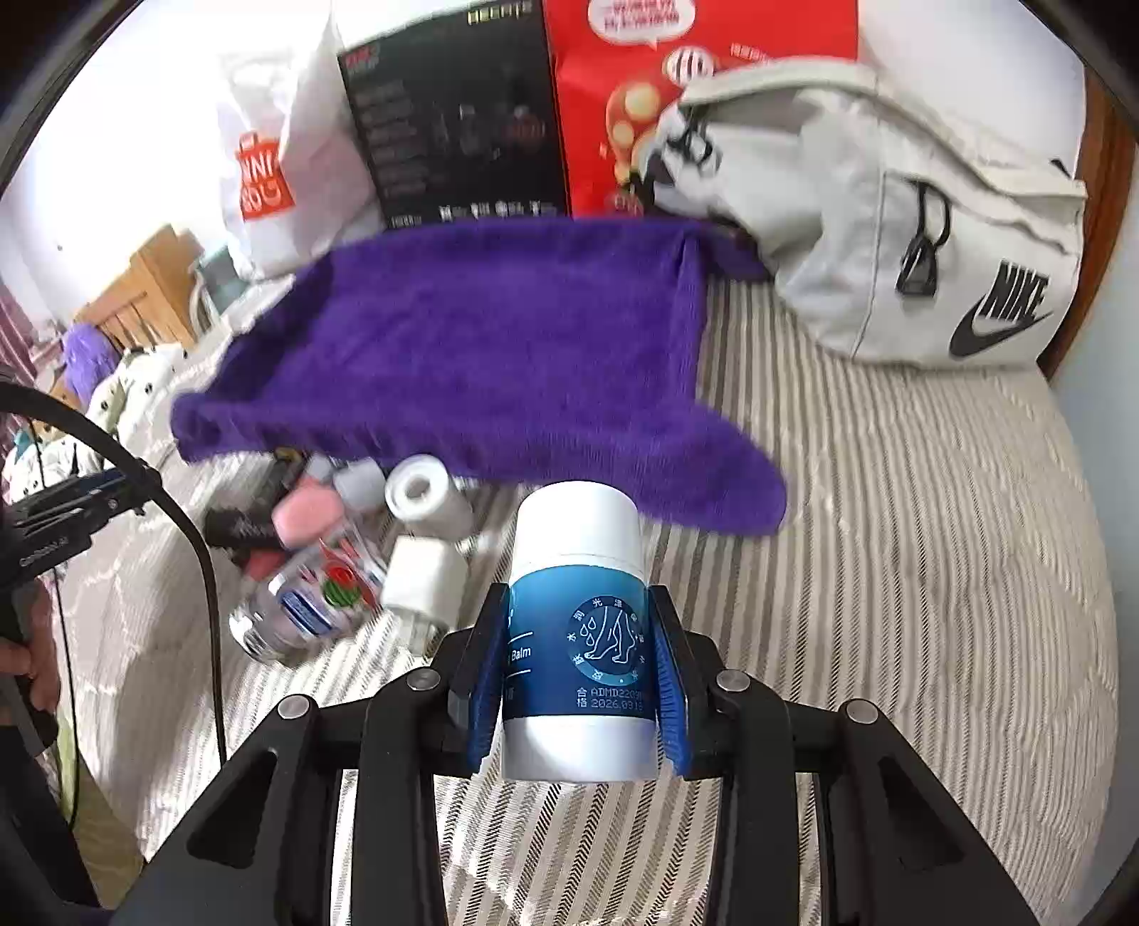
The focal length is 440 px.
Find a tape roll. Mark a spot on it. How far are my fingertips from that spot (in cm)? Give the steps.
Where the fingertips would meet: at (581, 605), depth ≈ 12.9 cm
Tape roll: at (425, 499), depth ≈ 16.8 cm
Ahead = object depth - fingertip depth = 16.8 - 12.9 = 3.9 cm
Right of the fingertips ≈ -6.2 cm
Down from the fingertips ≈ -3.0 cm
Straight-line distance = √(ahead² + right² + down²) = √(3.9² + (-6.2)² + (-3.0)²) = 7.9 cm
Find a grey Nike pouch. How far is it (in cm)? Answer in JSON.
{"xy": [911, 236], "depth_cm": 14.8}
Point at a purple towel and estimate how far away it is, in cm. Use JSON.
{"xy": [535, 348], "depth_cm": 24.7}
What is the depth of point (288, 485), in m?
0.22
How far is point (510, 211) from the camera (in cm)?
35.5
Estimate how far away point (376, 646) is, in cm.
16.4
